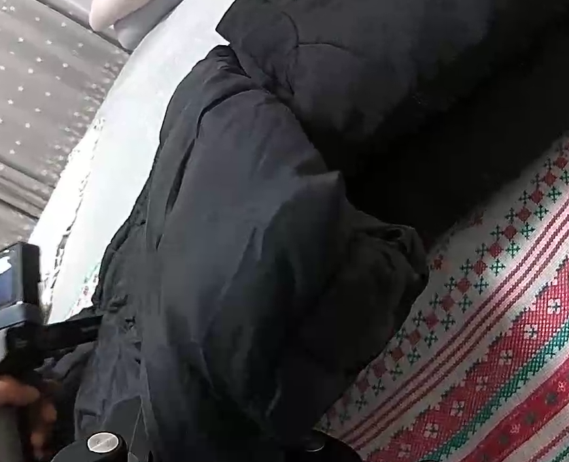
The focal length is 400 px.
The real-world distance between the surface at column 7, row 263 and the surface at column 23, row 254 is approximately 0.02 meters.
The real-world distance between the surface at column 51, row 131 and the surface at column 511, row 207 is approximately 2.54 meters.
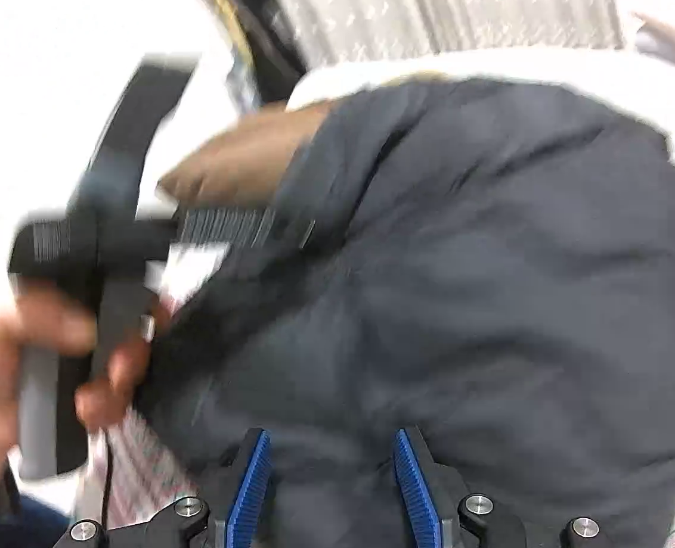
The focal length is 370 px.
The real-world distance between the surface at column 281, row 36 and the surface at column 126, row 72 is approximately 0.89 meters.
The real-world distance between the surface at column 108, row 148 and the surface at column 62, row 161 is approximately 1.53 meters.
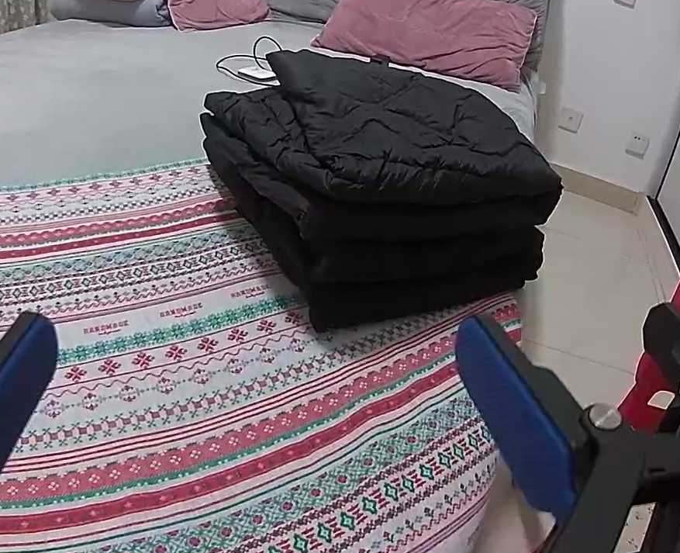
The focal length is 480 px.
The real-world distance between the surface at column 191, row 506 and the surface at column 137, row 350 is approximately 0.14 meters.
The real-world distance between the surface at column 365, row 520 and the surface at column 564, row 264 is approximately 1.28 meters.
